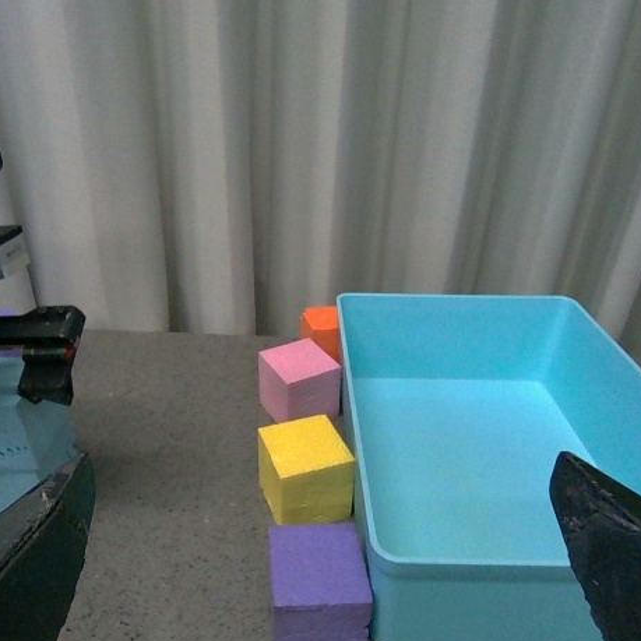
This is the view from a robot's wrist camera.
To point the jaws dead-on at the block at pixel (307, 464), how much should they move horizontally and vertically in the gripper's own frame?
right 2.2cm; down 21.5cm
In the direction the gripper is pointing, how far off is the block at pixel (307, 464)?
23.5cm
